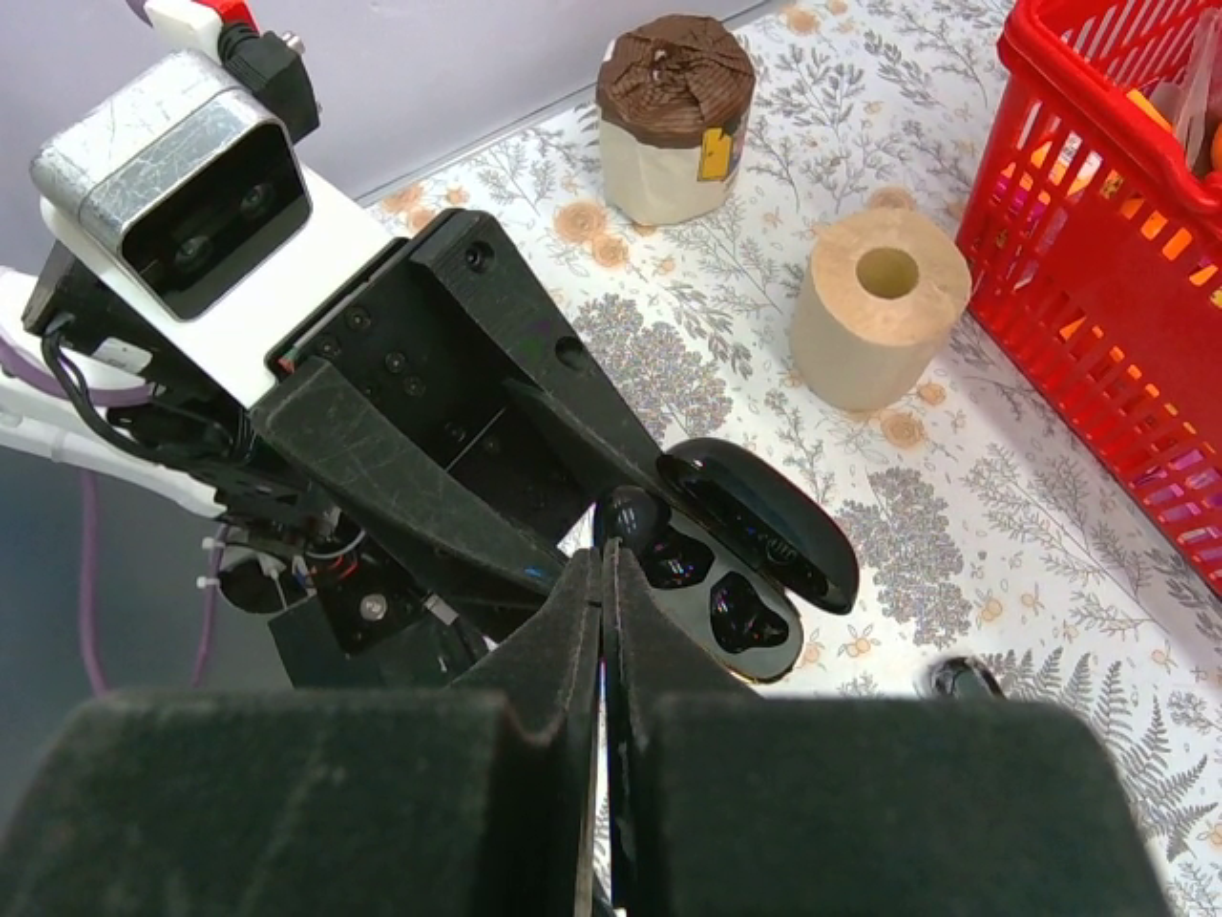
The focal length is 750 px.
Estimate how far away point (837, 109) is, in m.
0.67
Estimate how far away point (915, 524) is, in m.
0.54
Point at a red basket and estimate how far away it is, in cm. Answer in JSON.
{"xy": [1093, 230], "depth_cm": 42.4}
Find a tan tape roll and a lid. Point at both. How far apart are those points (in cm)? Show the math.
Tan tape roll: at (884, 295), depth ≈ 51.7 cm
Lid: at (676, 77), depth ≈ 54.2 cm
Gap across the image ≈ 21.7 cm
Depth gap = 54.2 − 51.7 = 2.5 cm
Straight-line distance = √(gap across the image² + depth gap²) = √(21.7² + 2.5²) = 21.8 cm
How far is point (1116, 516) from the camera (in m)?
0.53
